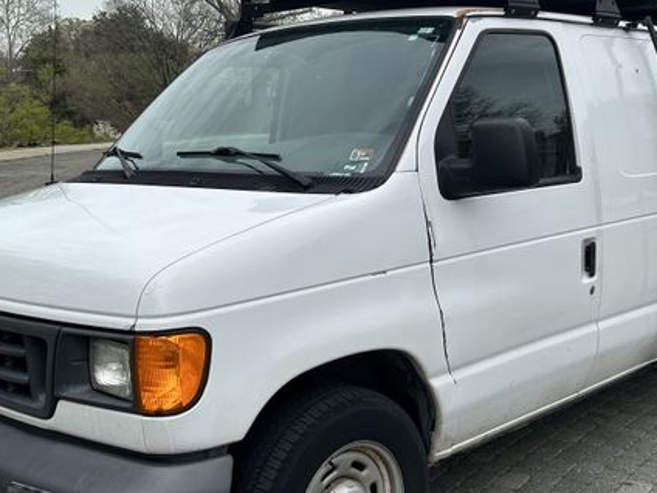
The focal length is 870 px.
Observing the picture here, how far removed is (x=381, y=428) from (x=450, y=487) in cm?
134

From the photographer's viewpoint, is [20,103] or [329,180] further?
[20,103]

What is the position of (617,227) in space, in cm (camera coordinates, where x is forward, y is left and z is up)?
(396, -134, 9)

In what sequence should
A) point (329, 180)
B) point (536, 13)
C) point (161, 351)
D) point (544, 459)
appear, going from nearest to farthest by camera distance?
point (161, 351)
point (329, 180)
point (536, 13)
point (544, 459)

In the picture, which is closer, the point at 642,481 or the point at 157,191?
the point at 157,191

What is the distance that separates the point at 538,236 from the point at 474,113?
1.92 ft

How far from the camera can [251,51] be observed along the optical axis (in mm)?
4126

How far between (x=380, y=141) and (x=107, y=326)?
47.4 inches

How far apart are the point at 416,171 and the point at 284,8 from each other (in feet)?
6.88

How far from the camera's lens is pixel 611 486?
4.10 m

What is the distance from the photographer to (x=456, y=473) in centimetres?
429

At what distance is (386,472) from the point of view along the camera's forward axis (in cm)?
311

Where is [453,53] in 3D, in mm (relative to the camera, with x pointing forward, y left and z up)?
(3349, -486, 750)

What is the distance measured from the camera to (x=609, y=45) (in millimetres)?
4129

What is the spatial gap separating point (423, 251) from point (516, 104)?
35.6 inches

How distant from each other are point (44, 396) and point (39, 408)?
0.15 ft

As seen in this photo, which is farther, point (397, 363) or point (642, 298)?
point (642, 298)

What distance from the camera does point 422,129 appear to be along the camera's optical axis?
315 cm

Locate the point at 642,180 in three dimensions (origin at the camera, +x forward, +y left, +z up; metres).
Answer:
(4.11, -1.52, 0.32)

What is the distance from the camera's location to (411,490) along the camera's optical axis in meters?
3.14

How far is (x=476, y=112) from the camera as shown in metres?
3.40

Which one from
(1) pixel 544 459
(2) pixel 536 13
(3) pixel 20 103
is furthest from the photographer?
(3) pixel 20 103

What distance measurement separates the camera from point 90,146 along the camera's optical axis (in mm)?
30748
